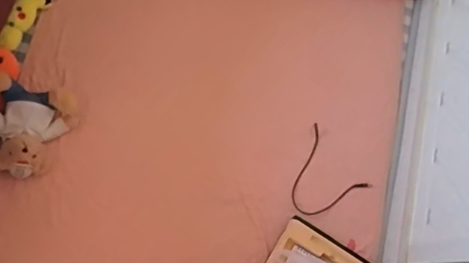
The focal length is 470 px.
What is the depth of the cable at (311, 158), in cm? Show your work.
Edges: (314, 123), (371, 187)
Actual size ≈ 24.2 cm
Apparent size = √((371 - 314)² + (187 - 123)²) = 86 px
Depth = focal length × actual size / apparent size = 470 × 24.2 / 86 = 132.3 cm
